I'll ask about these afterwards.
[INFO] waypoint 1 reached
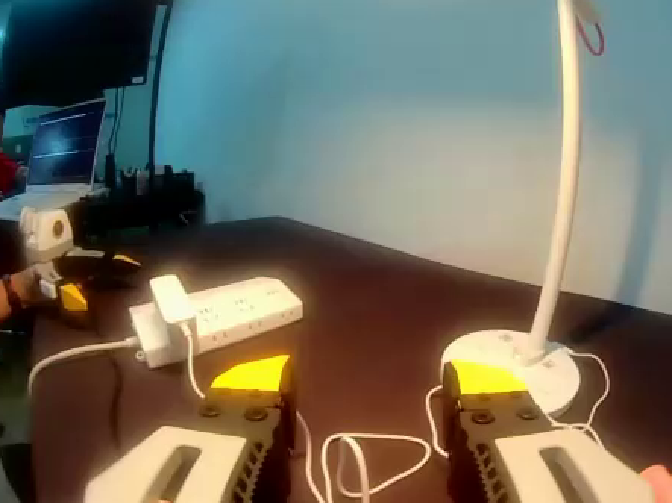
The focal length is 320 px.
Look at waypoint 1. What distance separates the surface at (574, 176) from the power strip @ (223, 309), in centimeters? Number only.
37.7
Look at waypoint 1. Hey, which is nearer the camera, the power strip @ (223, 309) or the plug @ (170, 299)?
plug
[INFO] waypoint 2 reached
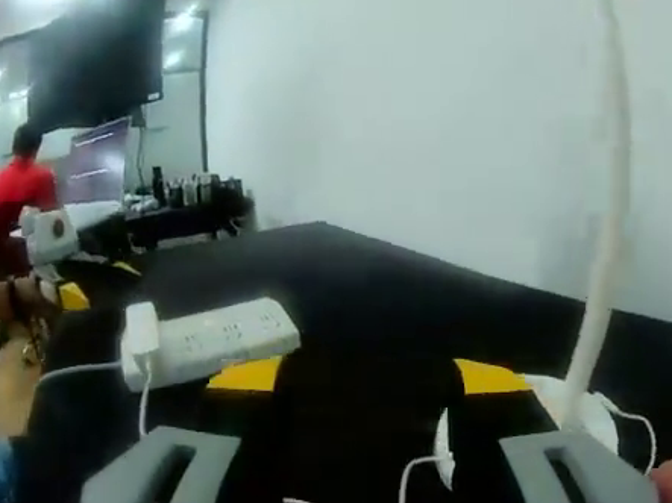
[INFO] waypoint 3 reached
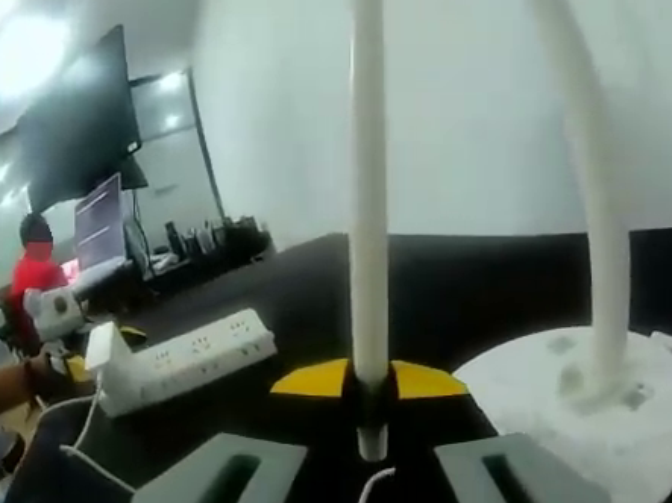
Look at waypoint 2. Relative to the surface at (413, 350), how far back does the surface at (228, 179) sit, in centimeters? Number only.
117.5
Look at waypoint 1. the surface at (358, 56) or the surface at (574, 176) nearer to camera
surface at (574, 176)
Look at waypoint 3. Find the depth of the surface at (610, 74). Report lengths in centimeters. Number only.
21.5
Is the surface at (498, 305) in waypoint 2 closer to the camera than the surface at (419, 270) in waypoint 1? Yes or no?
yes
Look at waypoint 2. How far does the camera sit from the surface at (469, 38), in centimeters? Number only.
42.1
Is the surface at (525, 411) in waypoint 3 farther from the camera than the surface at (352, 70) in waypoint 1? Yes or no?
no
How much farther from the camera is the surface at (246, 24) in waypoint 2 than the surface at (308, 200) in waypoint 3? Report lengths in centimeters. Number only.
30.2
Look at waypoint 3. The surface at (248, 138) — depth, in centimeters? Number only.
134.2
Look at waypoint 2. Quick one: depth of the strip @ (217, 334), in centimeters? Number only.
32.2
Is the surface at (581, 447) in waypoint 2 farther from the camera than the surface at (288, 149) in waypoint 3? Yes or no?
no
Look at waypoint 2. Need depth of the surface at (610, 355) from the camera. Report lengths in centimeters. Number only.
23.7
